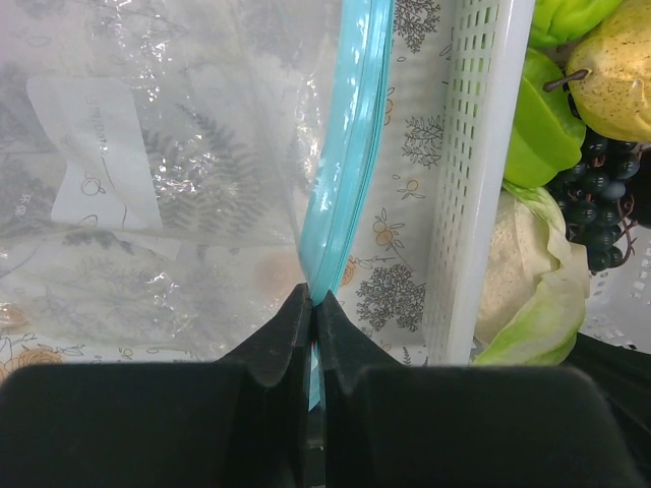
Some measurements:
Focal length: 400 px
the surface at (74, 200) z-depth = 0.233m.
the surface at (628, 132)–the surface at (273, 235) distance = 0.207m.
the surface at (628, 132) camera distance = 0.201m.
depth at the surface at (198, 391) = 0.032m.
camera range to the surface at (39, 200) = 0.228m.
